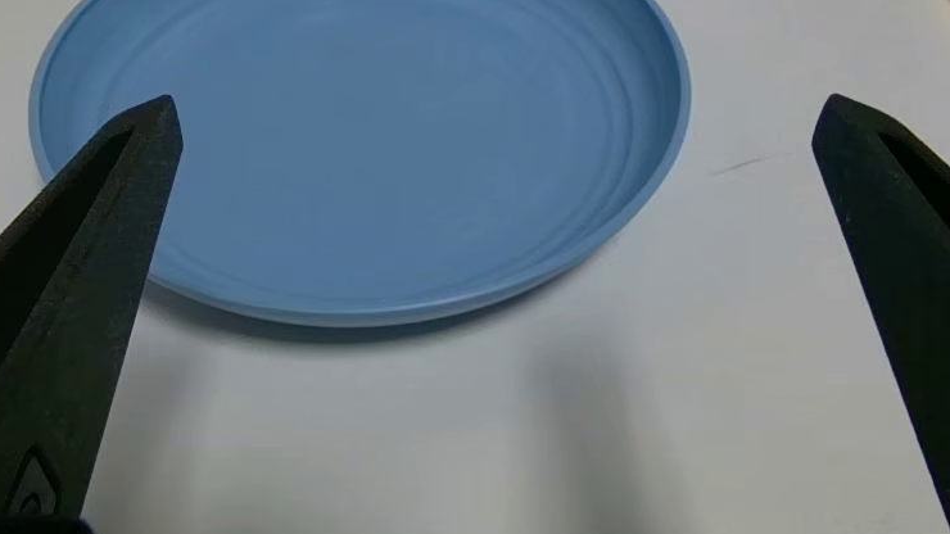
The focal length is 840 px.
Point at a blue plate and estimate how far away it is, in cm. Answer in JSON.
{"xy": [419, 64], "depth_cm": 29.0}
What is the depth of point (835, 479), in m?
0.190
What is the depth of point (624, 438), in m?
0.197
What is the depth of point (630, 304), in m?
0.225
